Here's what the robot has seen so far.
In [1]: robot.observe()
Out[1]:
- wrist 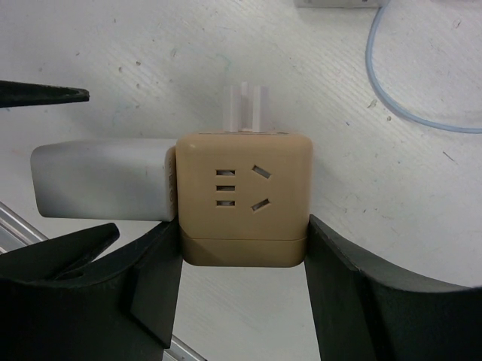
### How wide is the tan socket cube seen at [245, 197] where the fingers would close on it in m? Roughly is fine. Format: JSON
{"answer_m": 0.05}

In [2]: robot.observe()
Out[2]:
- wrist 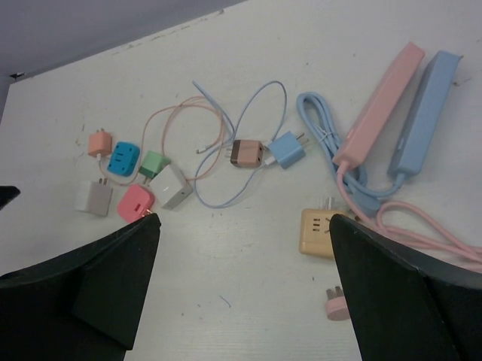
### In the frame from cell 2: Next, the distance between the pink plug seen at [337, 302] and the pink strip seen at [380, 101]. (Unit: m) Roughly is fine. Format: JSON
{"answer_m": 0.26}

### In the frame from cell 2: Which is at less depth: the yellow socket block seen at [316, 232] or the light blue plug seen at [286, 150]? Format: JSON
{"answer": "yellow socket block"}

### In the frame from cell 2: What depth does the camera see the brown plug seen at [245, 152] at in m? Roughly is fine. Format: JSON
{"answer_m": 0.46}

